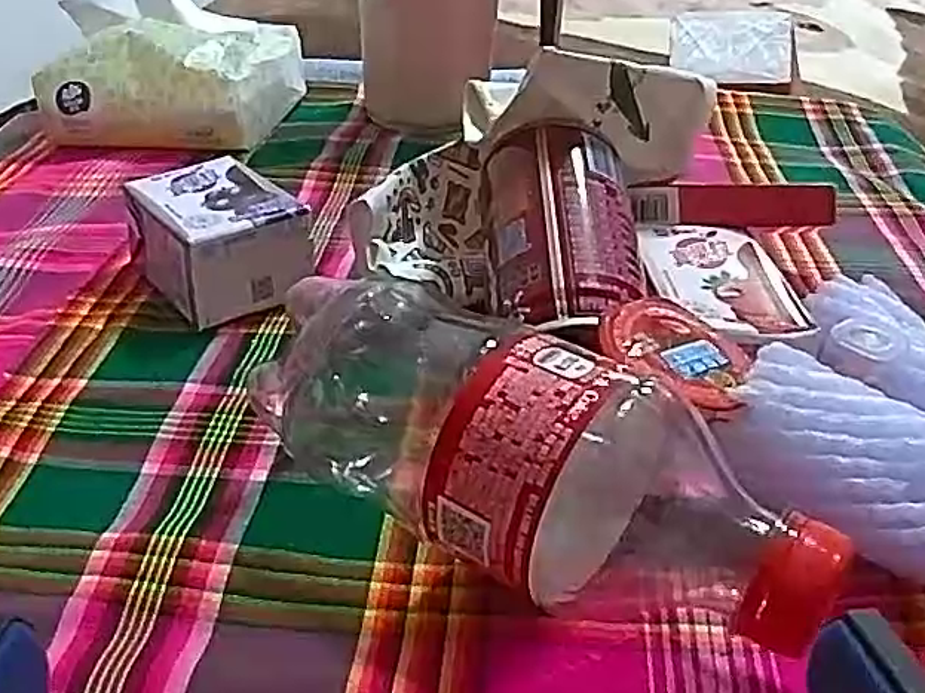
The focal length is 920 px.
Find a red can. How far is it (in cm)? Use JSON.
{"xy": [566, 261], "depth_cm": 26.3}
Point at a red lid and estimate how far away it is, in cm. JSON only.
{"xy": [805, 569], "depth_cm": 17.1}
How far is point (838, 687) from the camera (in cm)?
9.8
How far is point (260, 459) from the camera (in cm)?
26.9
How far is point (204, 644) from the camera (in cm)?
20.8
